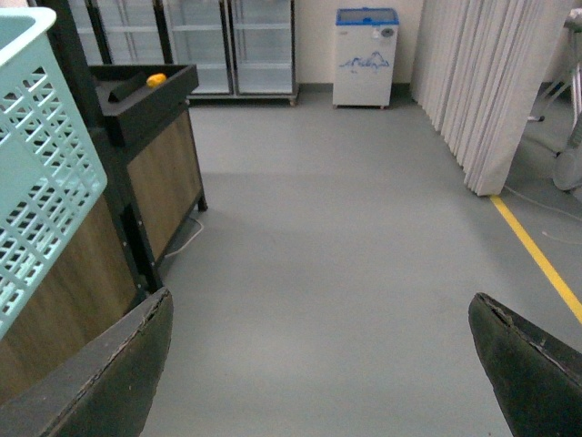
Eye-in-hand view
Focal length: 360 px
Input: Would the spot at [539, 340] be farther from the viewpoint than the spot at [115, 235]? Answer in JSON.
Output: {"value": false}
Input: I need the actual distance from the spot at [511, 54] to the spot at [97, 391], not the on-screen one. (Unit: mm) Answer in JSON.
Output: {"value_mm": 1333}
Input: Is the gap between the camera and the spot at [97, 391] smaller than 100mm? Answer in JSON.
Output: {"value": true}
Input: How far is the spot at [95, 382] from me, looking through this camera? (Unit: mm) Answer in JSON.
Output: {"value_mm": 66}
Input: Which of these is closer to the viewer: the spot at [511, 54] or the spot at [538, 355]? Answer in JSON.
Output: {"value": "spot at [538, 355]"}
Input: Determine whether the spot at [538, 352] is positioned at a distance of less than 45mm from the camera. Answer in JSON.
Output: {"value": false}
